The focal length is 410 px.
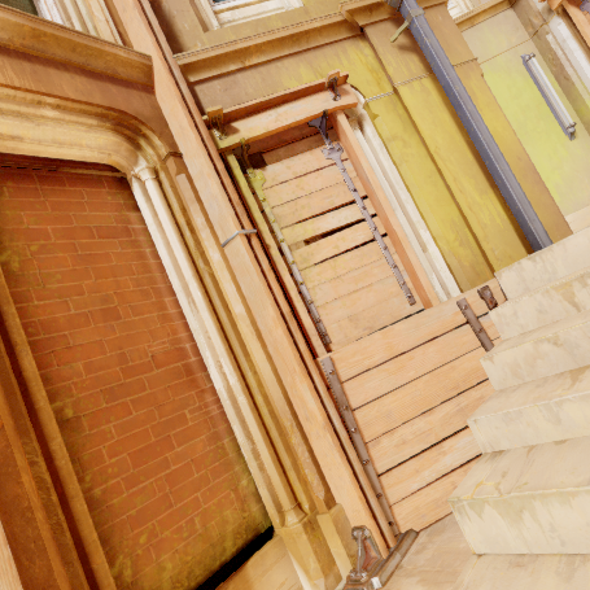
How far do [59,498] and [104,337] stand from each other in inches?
44.7

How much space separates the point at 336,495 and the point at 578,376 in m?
1.98

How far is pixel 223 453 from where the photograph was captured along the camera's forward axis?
3.25 m

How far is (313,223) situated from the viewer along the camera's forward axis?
4.05 meters

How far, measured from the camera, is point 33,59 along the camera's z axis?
10.3 ft

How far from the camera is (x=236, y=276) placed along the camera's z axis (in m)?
3.55

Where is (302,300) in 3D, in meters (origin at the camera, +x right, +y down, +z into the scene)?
(0.08, 0.06, 3.86)

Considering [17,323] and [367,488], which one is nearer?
[17,323]

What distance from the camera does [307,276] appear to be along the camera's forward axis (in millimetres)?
3915

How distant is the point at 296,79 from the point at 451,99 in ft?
4.98

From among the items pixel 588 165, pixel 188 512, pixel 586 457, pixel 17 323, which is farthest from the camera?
pixel 588 165

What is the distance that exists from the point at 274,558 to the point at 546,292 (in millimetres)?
2677

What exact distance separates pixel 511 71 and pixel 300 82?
5540mm

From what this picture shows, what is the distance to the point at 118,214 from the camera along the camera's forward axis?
3596mm

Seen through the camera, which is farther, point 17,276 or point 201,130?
point 201,130

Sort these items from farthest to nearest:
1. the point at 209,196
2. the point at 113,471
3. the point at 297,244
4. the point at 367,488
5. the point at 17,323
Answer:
the point at 297,244, the point at 209,196, the point at 367,488, the point at 113,471, the point at 17,323

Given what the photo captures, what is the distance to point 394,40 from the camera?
4235mm

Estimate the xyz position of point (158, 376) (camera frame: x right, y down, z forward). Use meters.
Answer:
(-1.03, 0.63, 3.18)

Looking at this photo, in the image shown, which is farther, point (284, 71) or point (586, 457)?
point (284, 71)

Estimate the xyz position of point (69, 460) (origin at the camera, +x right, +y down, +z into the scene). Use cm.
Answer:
(-124, 92, 231)

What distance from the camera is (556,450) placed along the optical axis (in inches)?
71.4

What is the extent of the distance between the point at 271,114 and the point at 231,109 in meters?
0.38

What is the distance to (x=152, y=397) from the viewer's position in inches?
121
